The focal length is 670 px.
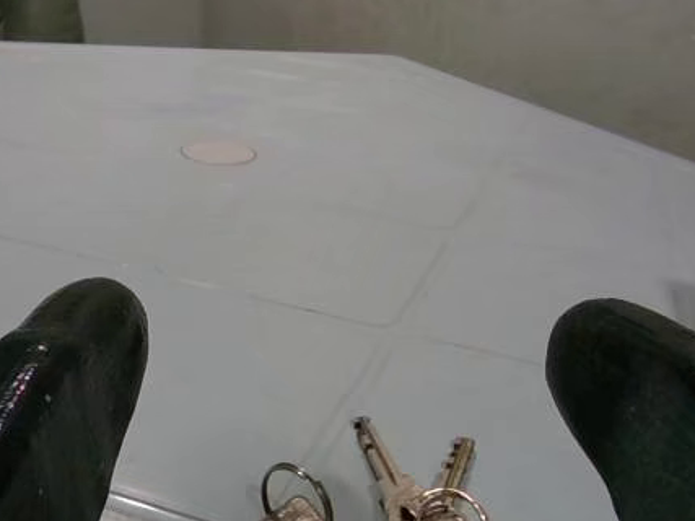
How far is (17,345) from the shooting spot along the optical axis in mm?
70

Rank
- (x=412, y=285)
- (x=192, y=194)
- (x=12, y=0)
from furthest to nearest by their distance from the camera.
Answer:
(x=12, y=0)
(x=192, y=194)
(x=412, y=285)

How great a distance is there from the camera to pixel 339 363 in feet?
0.802

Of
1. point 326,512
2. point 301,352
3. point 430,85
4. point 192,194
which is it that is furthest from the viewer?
point 430,85

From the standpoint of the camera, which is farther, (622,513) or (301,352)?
(301,352)

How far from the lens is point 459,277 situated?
12.74 inches

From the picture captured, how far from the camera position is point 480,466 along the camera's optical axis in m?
0.203

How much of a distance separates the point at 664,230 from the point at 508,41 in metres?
0.532

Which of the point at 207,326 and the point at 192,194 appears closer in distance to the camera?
the point at 207,326

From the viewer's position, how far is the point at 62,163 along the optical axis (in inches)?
15.51

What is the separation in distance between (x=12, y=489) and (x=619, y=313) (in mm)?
78

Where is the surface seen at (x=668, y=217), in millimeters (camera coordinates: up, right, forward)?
(28, 211, 447)

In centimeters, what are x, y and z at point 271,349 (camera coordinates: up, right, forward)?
(-3.4, -2.8, 24.7)

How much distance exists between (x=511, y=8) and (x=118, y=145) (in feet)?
2.051

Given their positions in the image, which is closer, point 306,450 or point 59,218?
point 306,450

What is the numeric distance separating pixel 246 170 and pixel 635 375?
0.362m

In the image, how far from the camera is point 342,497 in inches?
7.26

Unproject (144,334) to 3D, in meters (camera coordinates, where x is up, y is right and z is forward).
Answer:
(-0.012, -0.032, 0.102)

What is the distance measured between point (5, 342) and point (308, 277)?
232 mm

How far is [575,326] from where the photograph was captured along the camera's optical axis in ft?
0.329

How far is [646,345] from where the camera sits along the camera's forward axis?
0.083 metres

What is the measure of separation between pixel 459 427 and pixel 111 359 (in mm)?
158

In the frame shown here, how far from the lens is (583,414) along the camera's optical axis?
0.094 meters
